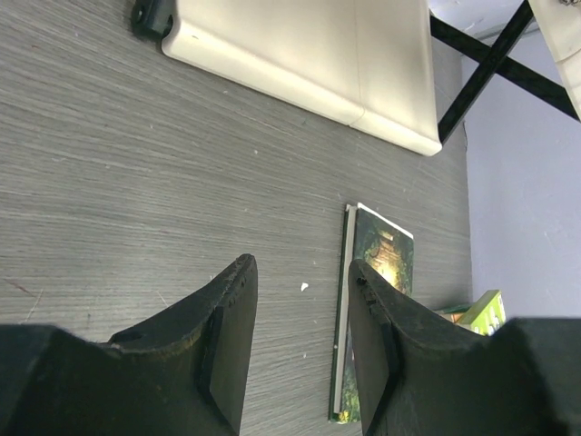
Q1. How far away does point (233, 259) sit from the point where this was shot? [centimeters] No need to be exact. Tell me briefly.
A1. It's 31 centimetres away.

Q2. Does point (175, 198) sit beyond the 20 centimetres mark from the camera? Write 1 for yes and 0 for no.
A2. 1

Q3. Depth reading at point (68, 252)? [centimeters] No need to be exact. Tell me briefly.
A3. Its depth is about 22 centimetres.

